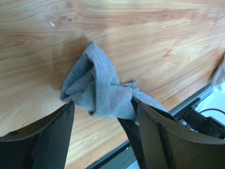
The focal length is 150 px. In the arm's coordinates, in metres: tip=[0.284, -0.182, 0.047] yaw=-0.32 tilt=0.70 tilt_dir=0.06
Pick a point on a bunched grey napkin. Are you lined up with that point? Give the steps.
Bunched grey napkin: pixel (102, 88)
Going straight down, the gripper lands at: (100, 100)
Offset right in the image ~ 0.006 m
Offset up in the image ~ 0.011 m
Image right, in the arm's axes = (cos(yaw), sin(yaw)) = (cos(-0.32), sin(-0.32)) = (0.949, -0.315)
Image up, in the arm's axes = (-sin(yaw), cos(yaw)) = (0.315, 0.949)
Move = offset right * image right + offset up * image up = 0.006 * (0.949, -0.315) + 0.011 * (0.315, 0.949) = (0.009, 0.009) m
Target = tip + move = (0.284, -0.182) + (0.009, 0.009) = (0.293, -0.173) m
Length of the move = sqrt(0.009**2 + 0.009**2) = 0.013 m
Lined up (within 0.02 m)? 0.013 < 0.02, so yes
